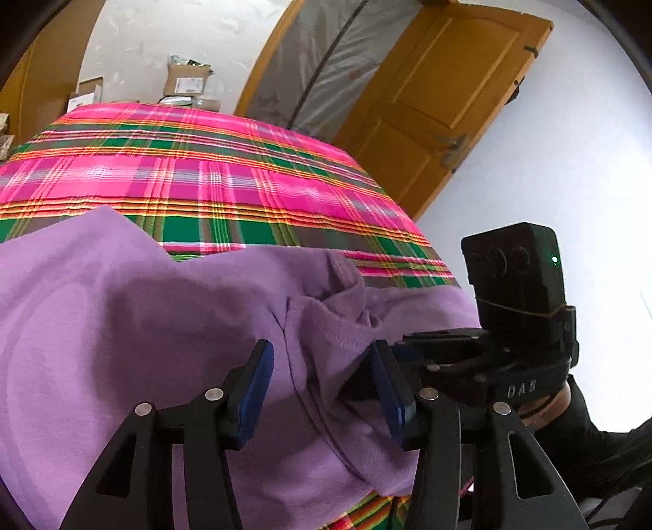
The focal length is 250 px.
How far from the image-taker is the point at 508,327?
0.142 meters

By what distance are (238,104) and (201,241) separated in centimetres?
125.9

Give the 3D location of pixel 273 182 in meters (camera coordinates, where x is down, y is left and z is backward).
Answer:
(-0.137, 0.071, -0.329)

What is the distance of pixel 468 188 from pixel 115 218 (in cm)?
141.8

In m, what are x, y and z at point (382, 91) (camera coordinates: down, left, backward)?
(-1.247, -0.389, -1.290)

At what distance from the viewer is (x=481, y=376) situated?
9.7 cm

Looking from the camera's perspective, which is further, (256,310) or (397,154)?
(397,154)

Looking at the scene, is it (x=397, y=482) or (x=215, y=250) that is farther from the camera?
(x=215, y=250)

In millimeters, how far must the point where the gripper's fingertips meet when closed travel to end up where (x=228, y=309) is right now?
59

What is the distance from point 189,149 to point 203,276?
27.2 centimetres

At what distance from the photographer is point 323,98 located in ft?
4.662

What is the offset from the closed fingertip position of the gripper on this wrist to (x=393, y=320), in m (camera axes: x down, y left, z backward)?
(0.004, -0.067, -0.103)

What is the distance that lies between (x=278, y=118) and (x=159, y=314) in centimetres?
174.3

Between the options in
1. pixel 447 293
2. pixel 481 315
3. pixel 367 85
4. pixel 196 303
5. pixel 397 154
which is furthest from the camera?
pixel 367 85

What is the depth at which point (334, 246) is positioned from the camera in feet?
0.951

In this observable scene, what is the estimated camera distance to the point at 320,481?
10.8cm

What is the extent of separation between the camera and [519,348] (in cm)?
12.6

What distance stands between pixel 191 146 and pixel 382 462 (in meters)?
0.428

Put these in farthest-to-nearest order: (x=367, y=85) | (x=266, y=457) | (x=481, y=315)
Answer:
(x=367, y=85)
(x=481, y=315)
(x=266, y=457)

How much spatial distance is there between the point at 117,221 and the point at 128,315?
74 millimetres

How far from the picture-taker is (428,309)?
10.73 inches

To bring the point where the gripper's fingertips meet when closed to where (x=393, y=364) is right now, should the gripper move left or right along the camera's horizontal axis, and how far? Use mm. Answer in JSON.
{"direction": "right", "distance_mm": 28}

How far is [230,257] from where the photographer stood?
16.2 cm

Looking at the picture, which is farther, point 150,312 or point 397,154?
point 397,154

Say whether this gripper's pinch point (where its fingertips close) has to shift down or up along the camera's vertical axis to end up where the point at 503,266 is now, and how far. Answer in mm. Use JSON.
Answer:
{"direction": "up", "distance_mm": 44}

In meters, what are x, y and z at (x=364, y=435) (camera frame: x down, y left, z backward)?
(0.095, -0.025, -0.132)

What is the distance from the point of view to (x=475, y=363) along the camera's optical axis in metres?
0.110
